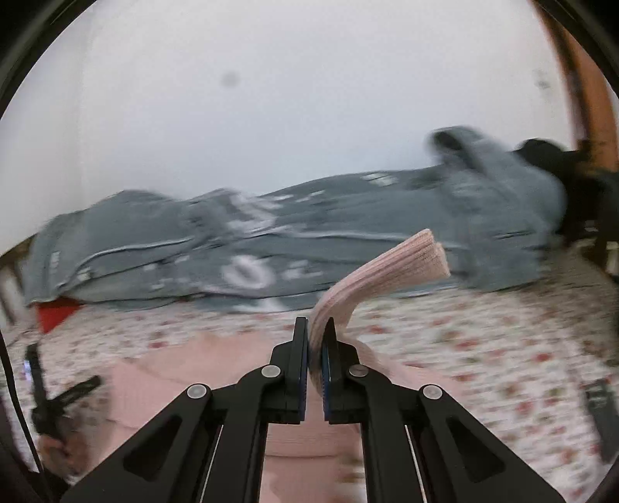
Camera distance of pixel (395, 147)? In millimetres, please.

649

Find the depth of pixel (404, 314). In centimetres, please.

40.3

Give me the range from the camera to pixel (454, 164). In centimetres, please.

44.3

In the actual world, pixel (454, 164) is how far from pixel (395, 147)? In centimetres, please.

25.4

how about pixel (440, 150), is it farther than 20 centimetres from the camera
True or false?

True

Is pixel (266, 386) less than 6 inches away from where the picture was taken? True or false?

True

